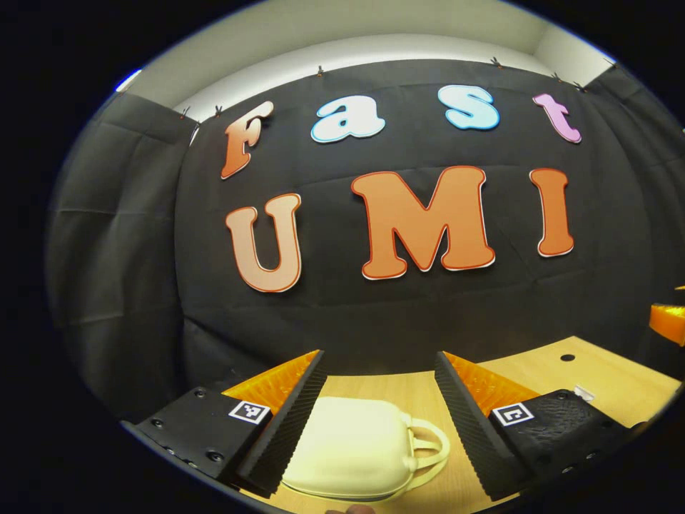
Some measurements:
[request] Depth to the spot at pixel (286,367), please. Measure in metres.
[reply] That's 0.122 m.
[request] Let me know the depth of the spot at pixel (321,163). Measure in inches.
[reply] Estimated at 25.2 in.
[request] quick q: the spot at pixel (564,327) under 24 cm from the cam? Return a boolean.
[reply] False
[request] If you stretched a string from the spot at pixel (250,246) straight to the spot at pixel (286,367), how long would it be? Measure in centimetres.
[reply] Around 65.7 cm, point to point.
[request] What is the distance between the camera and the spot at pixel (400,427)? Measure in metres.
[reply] It's roughly 0.298 m from the lens.
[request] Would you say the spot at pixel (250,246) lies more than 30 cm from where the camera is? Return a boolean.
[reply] True
